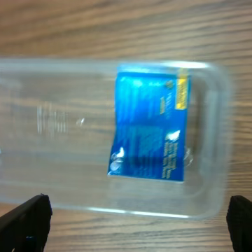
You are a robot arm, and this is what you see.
From the fingertips, the distance to the container located at (19, 133) comes to 0.270m.
